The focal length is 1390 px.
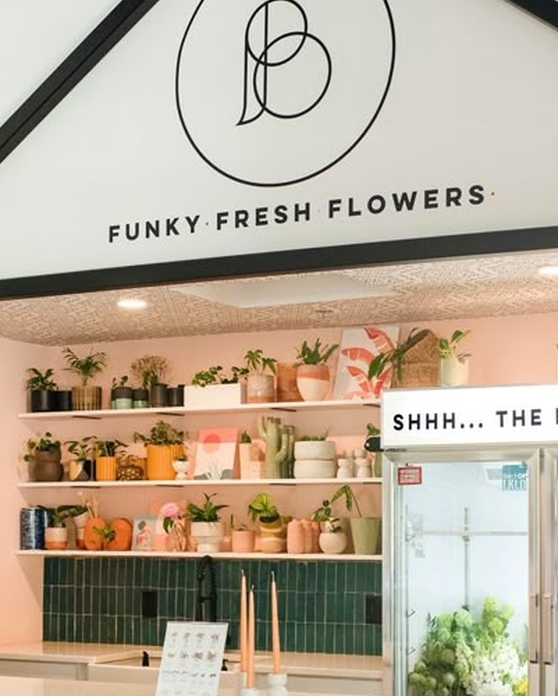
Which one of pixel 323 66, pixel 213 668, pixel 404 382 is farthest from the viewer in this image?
pixel 404 382

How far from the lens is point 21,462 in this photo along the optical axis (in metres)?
8.43

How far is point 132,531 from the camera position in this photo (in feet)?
27.2

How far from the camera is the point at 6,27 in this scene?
6986 millimetres

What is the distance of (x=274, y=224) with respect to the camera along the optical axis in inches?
242

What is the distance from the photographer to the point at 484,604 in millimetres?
6305

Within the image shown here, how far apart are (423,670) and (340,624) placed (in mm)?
1293

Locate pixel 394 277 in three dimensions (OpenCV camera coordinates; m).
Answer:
(0.51, -0.31, 6.19)

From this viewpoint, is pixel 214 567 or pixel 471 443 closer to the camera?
pixel 471 443

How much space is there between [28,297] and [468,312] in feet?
7.34

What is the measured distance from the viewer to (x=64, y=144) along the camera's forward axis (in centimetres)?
676

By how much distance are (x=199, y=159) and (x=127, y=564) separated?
2.98 m

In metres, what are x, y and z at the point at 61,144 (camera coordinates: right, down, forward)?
(-1.04, -0.98, 6.76)

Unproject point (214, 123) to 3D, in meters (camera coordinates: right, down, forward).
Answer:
(-0.29, -1.01, 6.34)

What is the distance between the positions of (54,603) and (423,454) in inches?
126

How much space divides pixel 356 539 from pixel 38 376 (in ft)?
7.64

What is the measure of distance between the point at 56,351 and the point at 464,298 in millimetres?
3022

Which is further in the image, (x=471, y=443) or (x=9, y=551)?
(x=9, y=551)

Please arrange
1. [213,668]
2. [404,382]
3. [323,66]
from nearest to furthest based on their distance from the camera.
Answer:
[213,668], [323,66], [404,382]

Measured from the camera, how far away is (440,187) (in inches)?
228

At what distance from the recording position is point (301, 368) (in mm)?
7636

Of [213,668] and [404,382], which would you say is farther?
[404,382]

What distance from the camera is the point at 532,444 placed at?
6.13 meters
